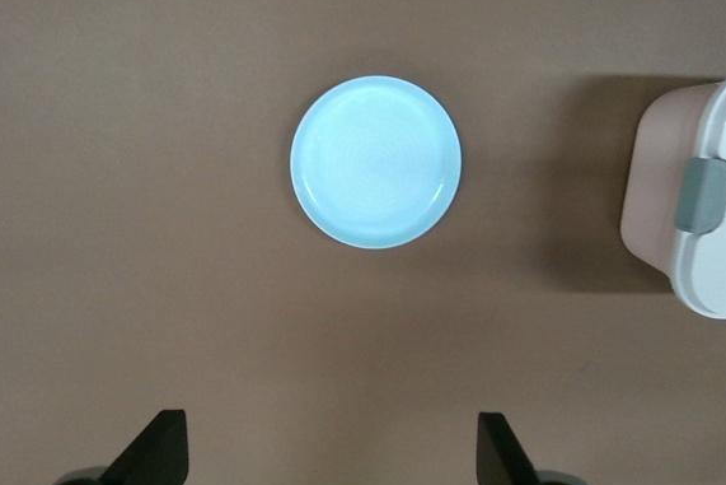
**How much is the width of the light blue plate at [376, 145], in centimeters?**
Around 18.7 centimeters, I'd say.

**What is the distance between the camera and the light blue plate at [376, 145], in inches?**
It's 21.5 inches away.

